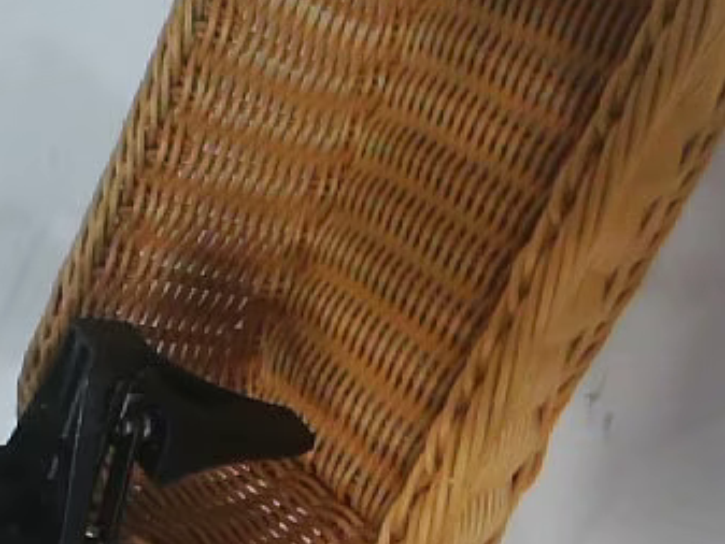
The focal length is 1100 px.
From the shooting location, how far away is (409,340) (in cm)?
40.5

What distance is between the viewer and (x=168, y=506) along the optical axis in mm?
385

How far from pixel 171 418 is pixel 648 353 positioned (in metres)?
0.15

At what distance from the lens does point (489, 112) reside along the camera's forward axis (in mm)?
395

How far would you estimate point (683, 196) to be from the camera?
0.33 m

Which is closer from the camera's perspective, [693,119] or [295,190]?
[693,119]

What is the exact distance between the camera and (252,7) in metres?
0.39

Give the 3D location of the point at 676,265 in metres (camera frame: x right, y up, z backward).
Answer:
(0.098, 0.002, -0.340)

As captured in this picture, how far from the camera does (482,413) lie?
27.9cm

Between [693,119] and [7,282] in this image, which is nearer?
[693,119]

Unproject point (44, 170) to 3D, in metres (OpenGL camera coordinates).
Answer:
(-0.162, 0.051, -0.574)

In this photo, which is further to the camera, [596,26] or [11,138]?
[11,138]

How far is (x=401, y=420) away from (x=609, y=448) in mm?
85

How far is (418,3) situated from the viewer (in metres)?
0.42

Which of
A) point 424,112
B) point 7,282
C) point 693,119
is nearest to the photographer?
point 693,119

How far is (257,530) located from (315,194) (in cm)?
13.4

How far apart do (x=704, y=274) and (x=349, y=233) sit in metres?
0.15

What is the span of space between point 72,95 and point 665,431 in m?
0.36

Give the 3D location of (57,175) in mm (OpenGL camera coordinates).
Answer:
(-153, 49, -565)

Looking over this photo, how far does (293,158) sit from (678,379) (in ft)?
0.57

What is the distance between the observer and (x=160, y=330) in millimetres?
427

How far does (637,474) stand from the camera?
34.0 centimetres

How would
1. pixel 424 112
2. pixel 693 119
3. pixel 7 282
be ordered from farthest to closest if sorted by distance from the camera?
pixel 7 282
pixel 424 112
pixel 693 119
